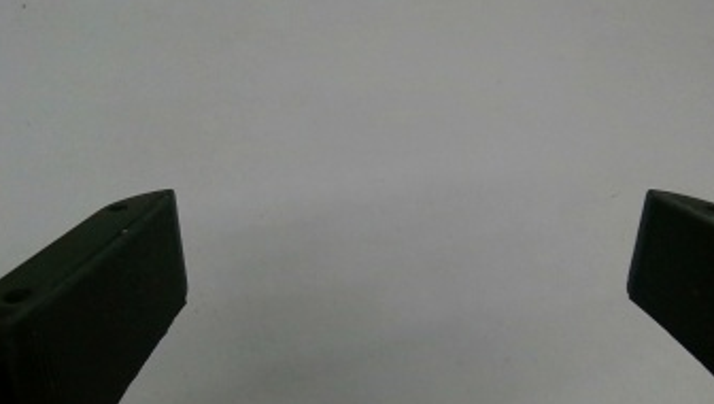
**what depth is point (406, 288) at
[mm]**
177 mm

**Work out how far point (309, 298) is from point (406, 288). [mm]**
37 mm

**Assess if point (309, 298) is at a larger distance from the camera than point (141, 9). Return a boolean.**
false

